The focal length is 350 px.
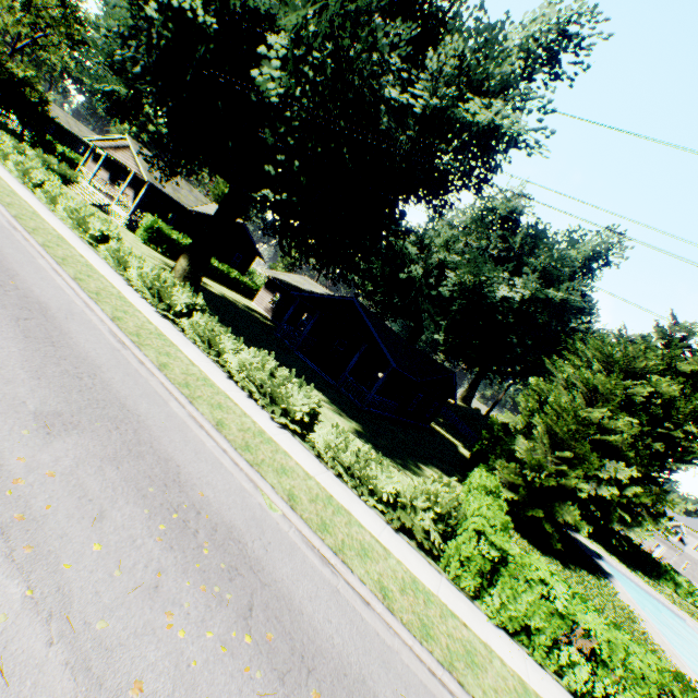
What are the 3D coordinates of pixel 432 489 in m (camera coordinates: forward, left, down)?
(10.81, -2.58, 4.34)

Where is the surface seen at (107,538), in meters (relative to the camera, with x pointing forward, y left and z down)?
(4.54, 3.14, 2.46)

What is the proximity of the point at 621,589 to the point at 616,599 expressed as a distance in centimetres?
480

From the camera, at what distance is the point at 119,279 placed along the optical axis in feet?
49.0

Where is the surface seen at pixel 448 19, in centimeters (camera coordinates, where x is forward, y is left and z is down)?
(1823, -521, -1724)

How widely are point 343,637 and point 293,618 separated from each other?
0.91 metres

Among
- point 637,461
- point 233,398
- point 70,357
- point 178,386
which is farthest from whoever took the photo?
point 637,461

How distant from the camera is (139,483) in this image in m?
5.69

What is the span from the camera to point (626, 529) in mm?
32219

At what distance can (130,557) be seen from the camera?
4496mm

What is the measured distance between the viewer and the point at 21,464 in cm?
473

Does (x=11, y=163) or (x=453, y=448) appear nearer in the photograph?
(x=11, y=163)

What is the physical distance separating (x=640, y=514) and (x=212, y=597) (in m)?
41.6

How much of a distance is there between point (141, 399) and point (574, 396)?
68.7 feet

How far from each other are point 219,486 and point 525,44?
2174 cm

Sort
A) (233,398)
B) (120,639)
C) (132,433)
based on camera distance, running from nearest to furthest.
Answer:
(120,639) < (132,433) < (233,398)

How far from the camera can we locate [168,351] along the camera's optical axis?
438 inches

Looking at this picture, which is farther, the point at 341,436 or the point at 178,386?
the point at 341,436

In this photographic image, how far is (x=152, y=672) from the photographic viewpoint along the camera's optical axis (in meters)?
3.57

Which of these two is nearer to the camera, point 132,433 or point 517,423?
point 132,433

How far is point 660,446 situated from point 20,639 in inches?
1742

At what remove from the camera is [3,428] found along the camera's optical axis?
5.06 metres

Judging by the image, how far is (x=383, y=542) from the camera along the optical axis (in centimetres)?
866
